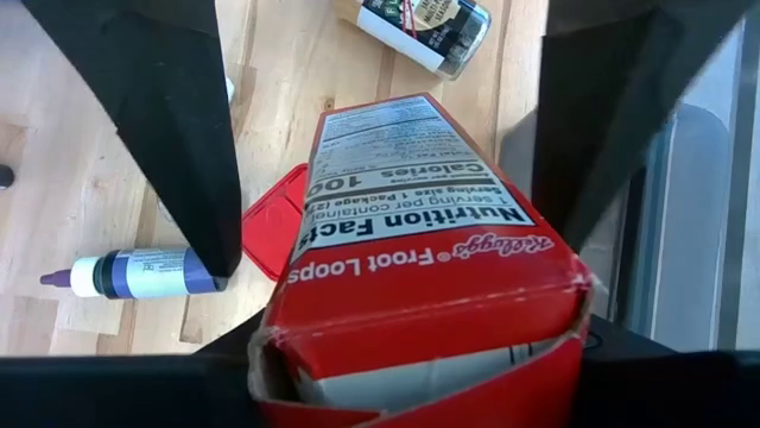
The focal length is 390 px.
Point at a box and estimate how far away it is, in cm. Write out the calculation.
Location: (415, 238)
Opposite edges: (289, 260), (580, 260)
Span in pixels = 580 - 289 = 291 px
Real span: about 3.8 cm
Depth = focal length * real span / span in pixels = 390 * 3.8 / 291 = 5.1 cm
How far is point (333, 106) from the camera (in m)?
0.32
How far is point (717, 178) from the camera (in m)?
0.27
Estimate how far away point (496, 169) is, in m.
0.07
